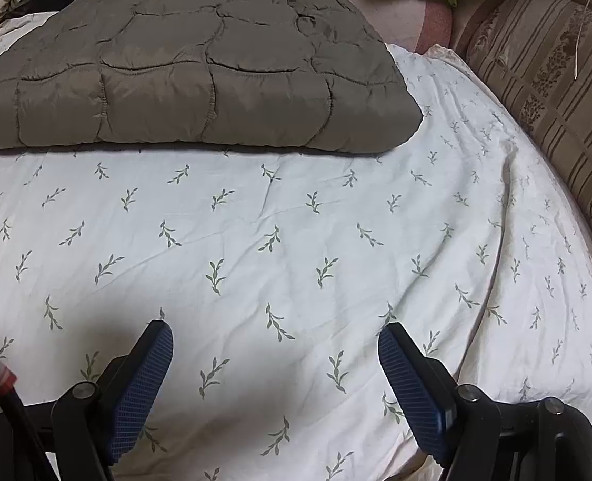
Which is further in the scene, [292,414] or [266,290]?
[266,290]

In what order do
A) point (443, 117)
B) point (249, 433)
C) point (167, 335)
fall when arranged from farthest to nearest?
point (443, 117) > point (249, 433) > point (167, 335)

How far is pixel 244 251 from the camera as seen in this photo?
0.218 meters

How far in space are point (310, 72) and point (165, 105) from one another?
0.404 feet

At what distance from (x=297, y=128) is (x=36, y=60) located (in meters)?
0.265

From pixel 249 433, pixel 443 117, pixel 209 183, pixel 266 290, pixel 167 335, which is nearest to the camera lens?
pixel 167 335

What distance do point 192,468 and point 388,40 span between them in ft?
2.480

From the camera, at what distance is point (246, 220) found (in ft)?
0.772

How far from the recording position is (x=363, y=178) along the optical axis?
291 mm

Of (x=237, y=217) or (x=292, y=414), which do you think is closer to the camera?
(x=292, y=414)

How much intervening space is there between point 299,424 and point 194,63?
0.266 m

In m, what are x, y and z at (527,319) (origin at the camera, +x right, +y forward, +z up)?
(0.197, 0.217, -0.067)

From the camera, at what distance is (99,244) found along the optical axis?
0.198 metres

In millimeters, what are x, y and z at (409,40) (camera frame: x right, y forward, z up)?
(259, 584, 439)

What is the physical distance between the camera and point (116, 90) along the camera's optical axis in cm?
21.1

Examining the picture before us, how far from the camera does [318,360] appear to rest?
0.184 meters

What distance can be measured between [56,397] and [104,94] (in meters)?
0.229

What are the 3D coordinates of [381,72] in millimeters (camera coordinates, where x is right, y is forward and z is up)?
(85, 275, 161)

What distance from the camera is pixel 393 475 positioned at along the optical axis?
0.549 ft

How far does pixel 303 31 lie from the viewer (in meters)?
0.292

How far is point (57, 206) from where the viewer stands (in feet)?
0.689

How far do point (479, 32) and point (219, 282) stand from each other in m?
0.796

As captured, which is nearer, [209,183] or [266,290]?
[266,290]
